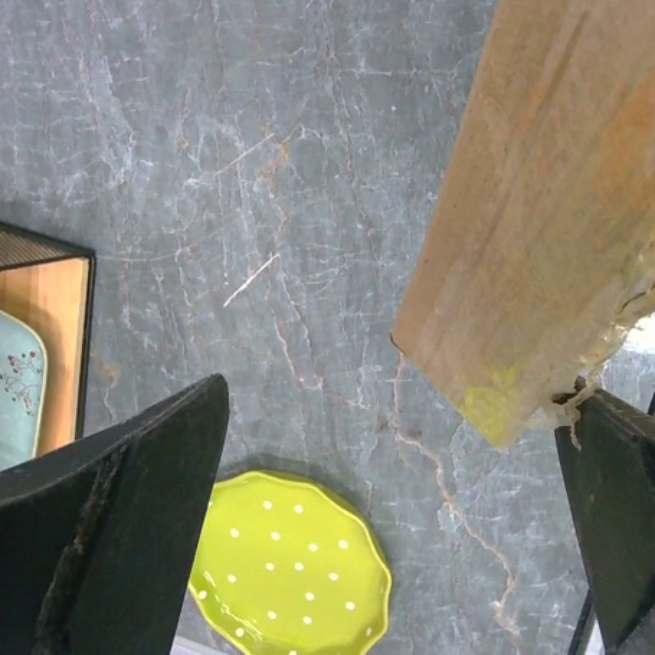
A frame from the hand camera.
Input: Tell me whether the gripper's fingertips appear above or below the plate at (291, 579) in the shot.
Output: Above
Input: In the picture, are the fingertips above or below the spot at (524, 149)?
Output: Below
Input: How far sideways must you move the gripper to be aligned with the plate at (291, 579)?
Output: Left by 89mm
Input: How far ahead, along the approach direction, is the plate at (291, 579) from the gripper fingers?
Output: About 53mm
